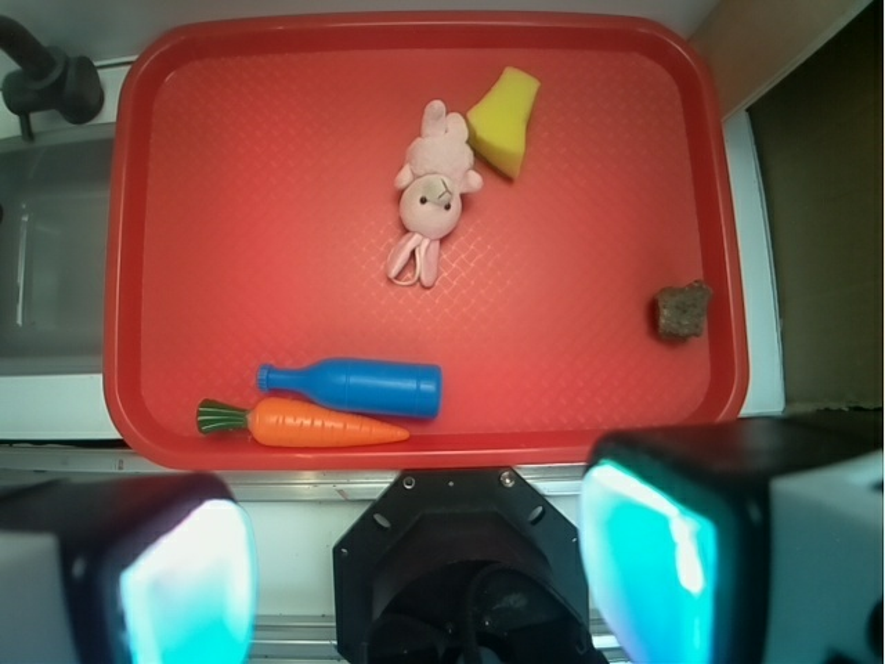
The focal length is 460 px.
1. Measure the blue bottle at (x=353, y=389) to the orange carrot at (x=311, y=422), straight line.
About 3.2 centimetres.
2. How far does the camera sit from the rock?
About 27.4 centimetres.
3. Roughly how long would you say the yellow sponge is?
About 6.2 centimetres.
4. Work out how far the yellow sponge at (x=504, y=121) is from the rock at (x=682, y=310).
About 16.1 centimetres.
